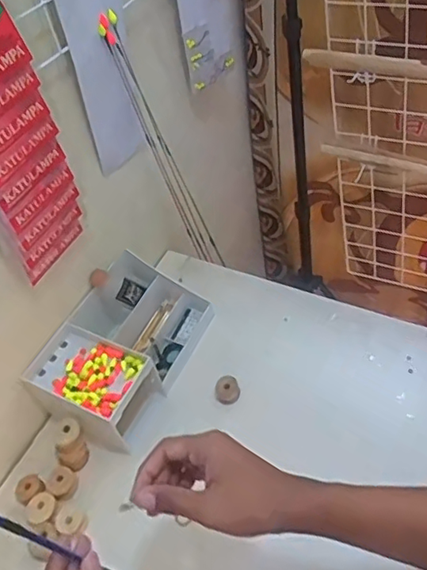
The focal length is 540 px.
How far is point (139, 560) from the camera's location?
0.669 meters

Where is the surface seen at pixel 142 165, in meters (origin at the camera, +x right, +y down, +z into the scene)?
(-0.107, -0.180, 0.808)

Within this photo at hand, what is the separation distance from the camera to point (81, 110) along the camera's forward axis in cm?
67.3

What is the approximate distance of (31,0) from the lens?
0.549m

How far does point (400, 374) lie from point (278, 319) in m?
0.191

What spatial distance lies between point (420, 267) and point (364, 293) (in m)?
0.284

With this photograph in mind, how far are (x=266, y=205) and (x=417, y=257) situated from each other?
37.8 cm

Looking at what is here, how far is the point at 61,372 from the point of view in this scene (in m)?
0.755

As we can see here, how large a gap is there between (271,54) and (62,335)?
0.591 m

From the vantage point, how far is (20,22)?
56.4 cm

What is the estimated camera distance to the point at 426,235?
991mm

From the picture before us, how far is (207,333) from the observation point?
2.778 feet

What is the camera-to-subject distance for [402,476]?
2.417 feet

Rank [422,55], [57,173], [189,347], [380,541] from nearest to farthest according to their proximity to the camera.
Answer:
[380,541] < [57,173] < [422,55] < [189,347]

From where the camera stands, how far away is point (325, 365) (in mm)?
813

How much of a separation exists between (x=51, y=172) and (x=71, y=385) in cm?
27.3

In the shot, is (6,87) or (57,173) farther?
(57,173)

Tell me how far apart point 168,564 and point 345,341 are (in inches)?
13.92

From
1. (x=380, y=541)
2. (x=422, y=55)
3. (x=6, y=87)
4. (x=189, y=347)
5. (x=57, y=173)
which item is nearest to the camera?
(x=380, y=541)

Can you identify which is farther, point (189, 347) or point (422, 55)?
point (189, 347)

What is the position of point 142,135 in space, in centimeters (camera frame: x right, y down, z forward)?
(-10.1, -21.0, 74.8)

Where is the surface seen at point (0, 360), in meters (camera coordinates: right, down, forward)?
(-0.265, 0.088, 0.737)

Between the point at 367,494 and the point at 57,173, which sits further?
the point at 57,173
